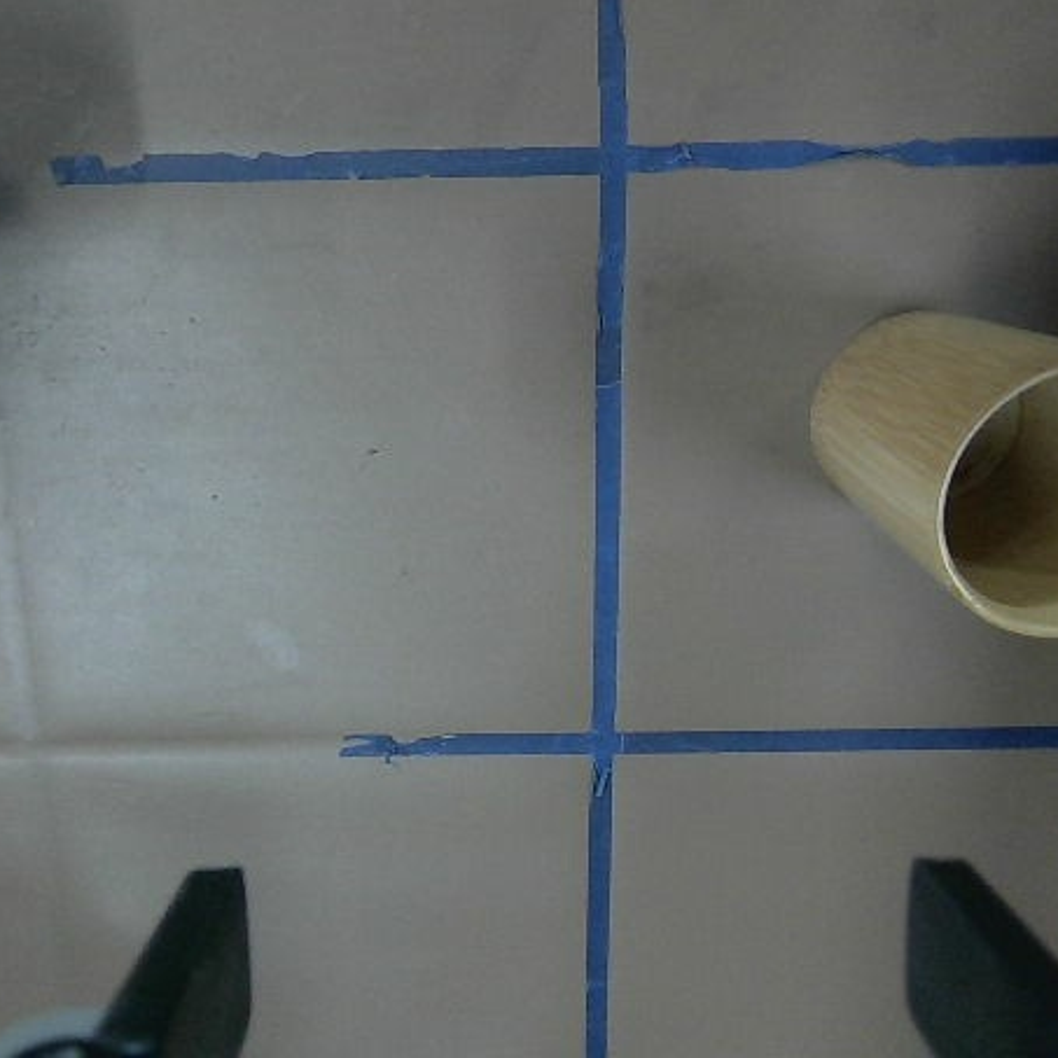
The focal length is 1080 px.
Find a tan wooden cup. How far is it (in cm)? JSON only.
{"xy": [1021, 475], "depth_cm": 40.7}
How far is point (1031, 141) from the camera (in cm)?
39.6
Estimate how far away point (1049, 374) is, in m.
0.30
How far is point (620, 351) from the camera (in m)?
0.42
